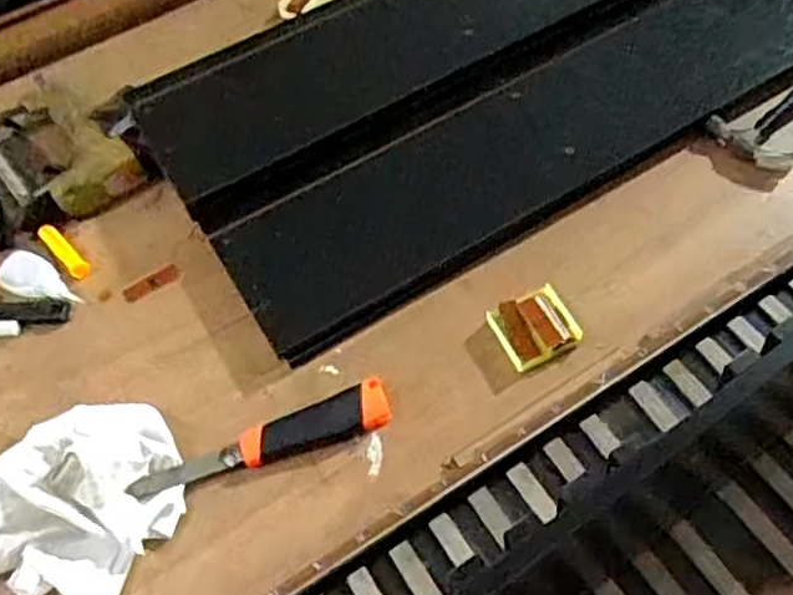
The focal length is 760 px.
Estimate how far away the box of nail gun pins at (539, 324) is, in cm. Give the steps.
Opposite edges: (502, 348), (568, 308)
Actual span ~ 7.0 cm
Apparent span = sqrt((568 - 502)**2 + (348 - 308)**2) = 77 px
Depth = focal length * actual span / apparent span = 760 * 7.0 / 77 = 69.1 cm
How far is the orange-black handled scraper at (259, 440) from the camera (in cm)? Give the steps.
Opposite edges: (139, 500), (388, 393)
Actual span ~ 22.7 cm
Apparent span = sqrt((388 - 139)**2 + (500 - 393)**2) = 271 px
Depth = focal length * actual span / apparent span = 760 * 22.7 / 271 = 63.7 cm
